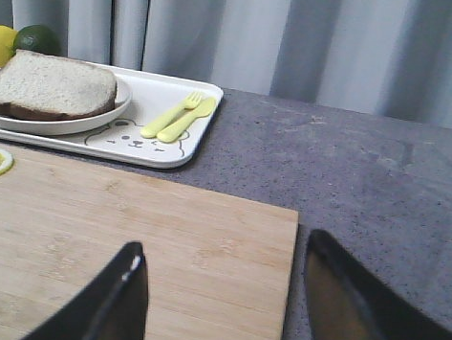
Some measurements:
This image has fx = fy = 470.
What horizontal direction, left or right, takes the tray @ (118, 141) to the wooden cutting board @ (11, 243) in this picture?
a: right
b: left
b: left
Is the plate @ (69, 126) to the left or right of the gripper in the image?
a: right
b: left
b: left
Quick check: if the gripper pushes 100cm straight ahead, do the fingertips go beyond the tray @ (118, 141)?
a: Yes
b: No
a: Yes
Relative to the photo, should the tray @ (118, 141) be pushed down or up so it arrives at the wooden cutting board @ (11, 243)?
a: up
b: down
b: down
